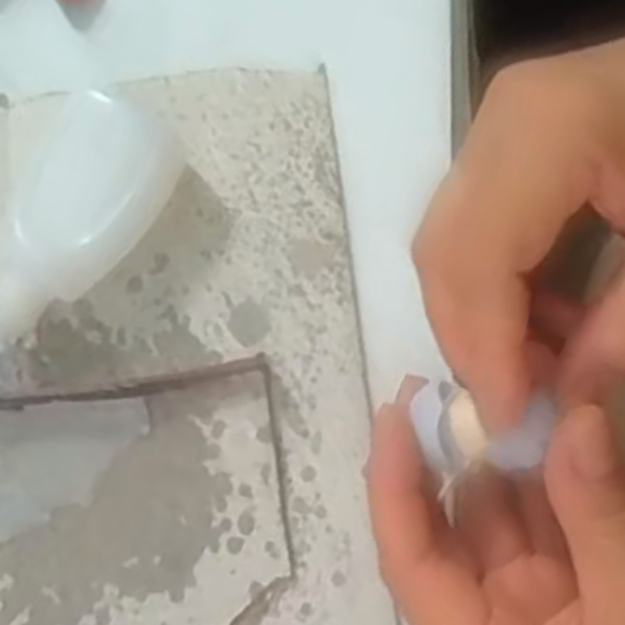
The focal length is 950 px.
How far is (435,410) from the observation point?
25.5 cm

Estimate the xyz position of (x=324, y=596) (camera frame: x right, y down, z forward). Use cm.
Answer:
(0.4, 8.7, 29.1)

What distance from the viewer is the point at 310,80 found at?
0.329 meters

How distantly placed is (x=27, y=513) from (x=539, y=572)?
0.512 ft

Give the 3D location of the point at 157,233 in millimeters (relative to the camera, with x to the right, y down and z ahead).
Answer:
(-52, -27, 317)

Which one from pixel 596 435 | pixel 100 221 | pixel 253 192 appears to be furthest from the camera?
pixel 253 192

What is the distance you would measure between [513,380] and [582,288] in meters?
0.044

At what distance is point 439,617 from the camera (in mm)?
236

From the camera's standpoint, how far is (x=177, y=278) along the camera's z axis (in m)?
0.314

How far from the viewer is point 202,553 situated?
0.293 meters

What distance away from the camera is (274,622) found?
0.947 feet

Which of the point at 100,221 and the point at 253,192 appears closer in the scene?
the point at 100,221

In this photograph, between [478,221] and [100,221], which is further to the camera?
[100,221]

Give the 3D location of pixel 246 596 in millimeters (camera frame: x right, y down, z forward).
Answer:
(-20, 86, 289)

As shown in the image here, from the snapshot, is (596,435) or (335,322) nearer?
(596,435)

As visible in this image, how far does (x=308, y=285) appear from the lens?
313 mm

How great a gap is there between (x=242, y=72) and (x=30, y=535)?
169mm

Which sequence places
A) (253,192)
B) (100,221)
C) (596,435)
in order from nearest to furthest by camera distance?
(596,435)
(100,221)
(253,192)

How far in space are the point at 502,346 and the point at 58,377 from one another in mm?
153

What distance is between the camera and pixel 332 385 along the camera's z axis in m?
0.306

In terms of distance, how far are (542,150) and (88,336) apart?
16.3 centimetres

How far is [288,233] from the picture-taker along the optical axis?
0.316 meters

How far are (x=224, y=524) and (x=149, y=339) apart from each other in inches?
2.53
